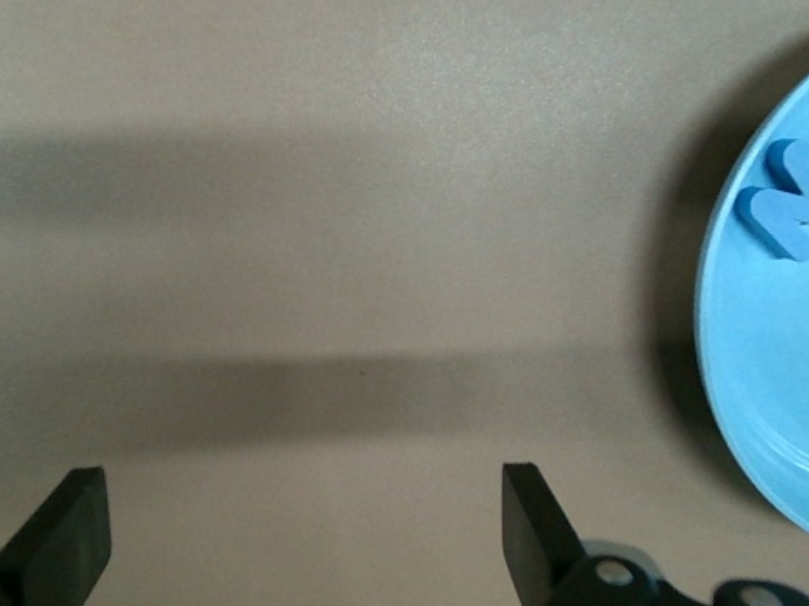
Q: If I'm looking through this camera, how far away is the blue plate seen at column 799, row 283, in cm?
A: 23.7 cm
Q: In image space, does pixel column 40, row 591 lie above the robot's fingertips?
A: no
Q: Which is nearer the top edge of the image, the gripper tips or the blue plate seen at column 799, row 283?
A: the blue plate seen at column 799, row 283
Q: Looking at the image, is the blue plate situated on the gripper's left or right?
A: right
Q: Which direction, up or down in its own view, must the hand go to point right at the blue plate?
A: up
